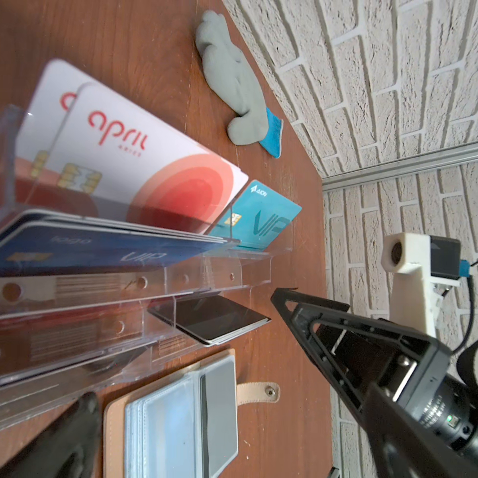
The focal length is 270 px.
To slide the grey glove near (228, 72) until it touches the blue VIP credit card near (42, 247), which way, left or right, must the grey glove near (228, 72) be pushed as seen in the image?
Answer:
left
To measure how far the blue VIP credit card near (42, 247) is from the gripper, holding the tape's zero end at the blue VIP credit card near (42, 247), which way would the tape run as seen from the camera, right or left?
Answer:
right
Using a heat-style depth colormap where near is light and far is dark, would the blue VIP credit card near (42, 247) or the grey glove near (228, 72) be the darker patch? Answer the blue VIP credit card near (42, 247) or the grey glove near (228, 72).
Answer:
the grey glove
